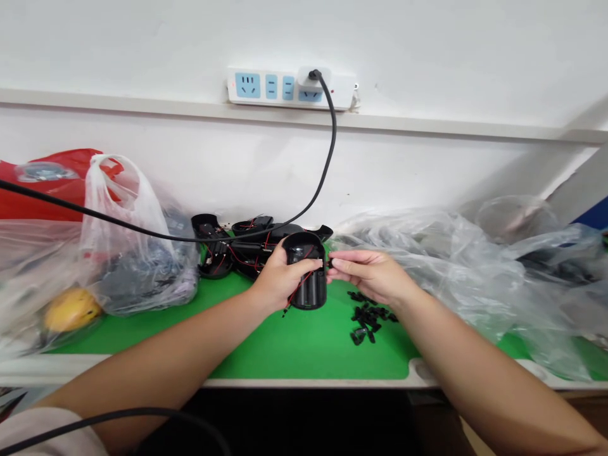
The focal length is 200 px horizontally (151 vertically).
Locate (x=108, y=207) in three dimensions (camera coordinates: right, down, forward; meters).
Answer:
(-0.255, -0.035, 0.251)

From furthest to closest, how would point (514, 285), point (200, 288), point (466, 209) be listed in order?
1. point (466, 209)
2. point (200, 288)
3. point (514, 285)

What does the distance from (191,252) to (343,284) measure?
29.9 cm

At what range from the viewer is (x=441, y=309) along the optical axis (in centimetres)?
25.8

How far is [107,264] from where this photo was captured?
0.263 meters

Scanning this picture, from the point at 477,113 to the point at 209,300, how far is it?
62.8cm

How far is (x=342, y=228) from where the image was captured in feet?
1.700

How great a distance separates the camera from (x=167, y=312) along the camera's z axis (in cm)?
31.9

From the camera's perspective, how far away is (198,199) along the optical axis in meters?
0.474

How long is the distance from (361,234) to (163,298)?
41.7 centimetres

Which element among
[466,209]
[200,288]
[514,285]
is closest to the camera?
[514,285]

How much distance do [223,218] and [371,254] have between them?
387mm

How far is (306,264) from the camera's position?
0.893 feet

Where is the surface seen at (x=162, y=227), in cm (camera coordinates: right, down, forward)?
(-19.8, -0.1, 27.2)

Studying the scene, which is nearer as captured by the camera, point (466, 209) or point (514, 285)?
point (514, 285)

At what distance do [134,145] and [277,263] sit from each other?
393 millimetres

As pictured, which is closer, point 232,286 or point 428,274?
point 428,274

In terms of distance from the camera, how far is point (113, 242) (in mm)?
263

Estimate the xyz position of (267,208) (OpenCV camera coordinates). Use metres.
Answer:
(-0.093, -0.064, 0.497)

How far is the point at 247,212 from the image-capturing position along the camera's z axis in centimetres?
50.5

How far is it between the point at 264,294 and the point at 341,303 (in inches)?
6.61

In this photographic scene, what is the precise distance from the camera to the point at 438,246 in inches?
17.84
